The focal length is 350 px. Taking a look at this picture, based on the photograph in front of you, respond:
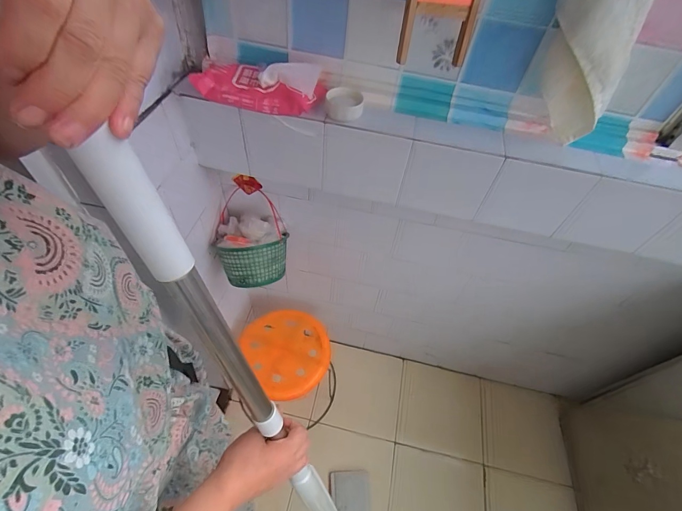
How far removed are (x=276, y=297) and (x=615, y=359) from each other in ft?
3.459

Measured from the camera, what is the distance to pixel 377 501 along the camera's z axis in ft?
3.393

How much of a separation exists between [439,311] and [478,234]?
34.9 cm

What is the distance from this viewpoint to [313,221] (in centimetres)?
87.0

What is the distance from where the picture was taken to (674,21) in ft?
1.510

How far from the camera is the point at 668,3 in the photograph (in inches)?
17.46

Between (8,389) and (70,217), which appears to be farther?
(70,217)

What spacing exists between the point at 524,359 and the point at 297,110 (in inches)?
42.39

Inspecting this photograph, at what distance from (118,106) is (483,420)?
138.5 cm

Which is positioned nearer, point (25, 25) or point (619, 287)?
point (25, 25)

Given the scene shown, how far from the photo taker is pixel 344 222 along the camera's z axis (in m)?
0.845

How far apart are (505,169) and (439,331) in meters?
0.686

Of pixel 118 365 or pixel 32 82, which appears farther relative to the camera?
pixel 118 365

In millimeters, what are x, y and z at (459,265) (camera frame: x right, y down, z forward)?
(298, 25, 871)

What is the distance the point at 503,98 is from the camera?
590mm

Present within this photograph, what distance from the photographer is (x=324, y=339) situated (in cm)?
106.7

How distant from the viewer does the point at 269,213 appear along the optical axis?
872 mm

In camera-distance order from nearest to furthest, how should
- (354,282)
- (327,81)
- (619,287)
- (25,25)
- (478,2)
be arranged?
(25,25), (478,2), (327,81), (619,287), (354,282)

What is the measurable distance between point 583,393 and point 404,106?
1153 millimetres

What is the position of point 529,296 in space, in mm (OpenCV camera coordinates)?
(492, 108, 905)

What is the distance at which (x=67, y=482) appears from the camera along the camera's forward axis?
19.8cm

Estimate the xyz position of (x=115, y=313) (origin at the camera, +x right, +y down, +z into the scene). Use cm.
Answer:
(-18.7, 4.8, 28.7)

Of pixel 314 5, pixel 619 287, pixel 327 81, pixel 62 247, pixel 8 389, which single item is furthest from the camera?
pixel 619 287
